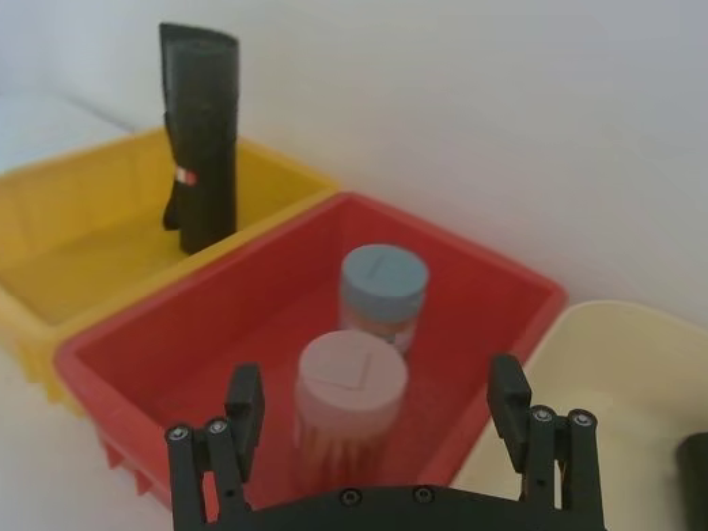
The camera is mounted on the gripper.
Query: Is the spot at pixel (534, 497) set back farther from the camera than the spot at pixel (128, 114)? Yes or no?
Result: No
Query: Is the spot at pixel (404, 440) set back farther from the camera than the spot at pixel (273, 222)? Yes or no?
Result: No
Query: Let me know the depth of the spot at pixel (552, 173).
Result: Approx. 35.1 cm
